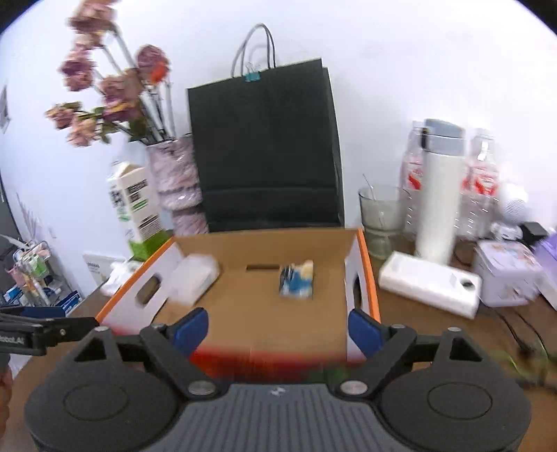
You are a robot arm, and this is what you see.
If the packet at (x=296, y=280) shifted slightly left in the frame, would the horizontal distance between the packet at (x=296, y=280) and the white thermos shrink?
No.
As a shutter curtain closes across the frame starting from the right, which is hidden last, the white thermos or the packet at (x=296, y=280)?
The packet.
